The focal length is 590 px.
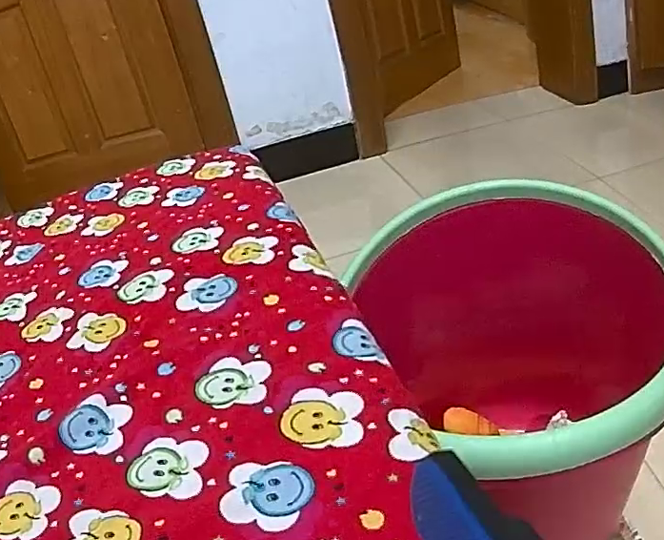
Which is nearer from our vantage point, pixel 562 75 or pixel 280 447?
pixel 280 447

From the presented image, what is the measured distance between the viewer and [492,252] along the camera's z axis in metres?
0.452

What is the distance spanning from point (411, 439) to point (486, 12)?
3.578 m

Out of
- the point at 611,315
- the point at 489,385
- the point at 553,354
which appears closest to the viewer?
the point at 611,315

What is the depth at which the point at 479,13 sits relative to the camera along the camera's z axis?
3.330 meters

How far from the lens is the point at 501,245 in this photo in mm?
449

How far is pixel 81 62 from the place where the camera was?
1.659 meters

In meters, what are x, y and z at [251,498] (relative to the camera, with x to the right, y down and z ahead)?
(-0.030, 0.093, 0.225)

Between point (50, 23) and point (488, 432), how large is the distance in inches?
68.30

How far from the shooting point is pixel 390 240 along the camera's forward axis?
0.430 meters

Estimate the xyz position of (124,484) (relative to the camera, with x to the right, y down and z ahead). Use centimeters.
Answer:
(-9.0, 9.7, 23.8)

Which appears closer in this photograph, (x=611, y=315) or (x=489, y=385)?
(x=611, y=315)

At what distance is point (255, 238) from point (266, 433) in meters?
0.176

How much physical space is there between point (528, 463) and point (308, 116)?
157.3 centimetres

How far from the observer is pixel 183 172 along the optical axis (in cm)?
53.2

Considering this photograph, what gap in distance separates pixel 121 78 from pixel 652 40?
1959mm

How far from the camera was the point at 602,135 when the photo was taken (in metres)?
1.740

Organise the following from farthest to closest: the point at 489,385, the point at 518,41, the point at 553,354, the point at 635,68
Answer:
the point at 518,41 > the point at 635,68 > the point at 489,385 > the point at 553,354

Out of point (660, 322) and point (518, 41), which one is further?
point (518, 41)

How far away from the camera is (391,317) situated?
445mm

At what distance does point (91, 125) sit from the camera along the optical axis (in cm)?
177.6

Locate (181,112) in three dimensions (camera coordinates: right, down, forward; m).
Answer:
(-0.462, -0.505, 1.767)

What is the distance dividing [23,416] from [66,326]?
3.14 inches
